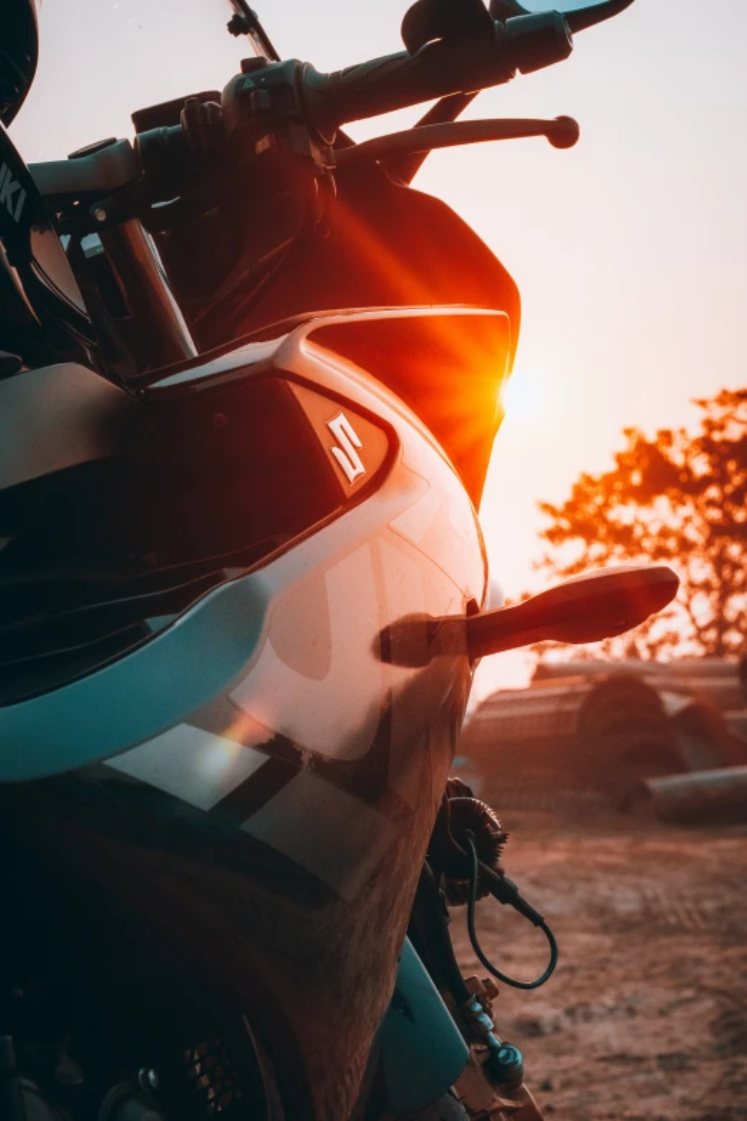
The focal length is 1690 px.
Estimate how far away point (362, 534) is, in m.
0.846
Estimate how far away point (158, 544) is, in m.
0.881
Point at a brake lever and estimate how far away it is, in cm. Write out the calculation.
Position in the image: (460, 135)
Edge pixels: (337, 152), (577, 123)
Apparent size = sqrt((577 - 337)^2 + (152 - 123)^2) = 242 px
Actual size: about 15.1 cm
Depth = focal length * actual size / apparent size = 1690 * 15.1 / 242 = 105.5 cm
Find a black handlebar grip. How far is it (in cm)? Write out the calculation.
Position in the image: (435, 69)
Edge pixels: (306, 106), (570, 35)
Apparent size = sqrt((570 - 306)^2 + (106 - 35)^2) = 273 px
Actual size: about 15.3 cm
Depth = focal length * actual size / apparent size = 1690 * 15.3 / 273 = 94.7 cm
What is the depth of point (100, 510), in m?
0.864
